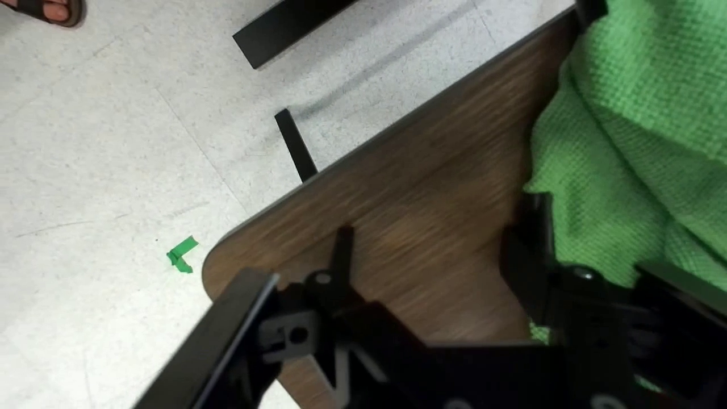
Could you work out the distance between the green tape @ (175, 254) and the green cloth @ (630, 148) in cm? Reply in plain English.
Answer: Close to 90.9 centimetres.
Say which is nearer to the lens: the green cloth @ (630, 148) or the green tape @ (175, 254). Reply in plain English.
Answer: The green cloth is nearer.
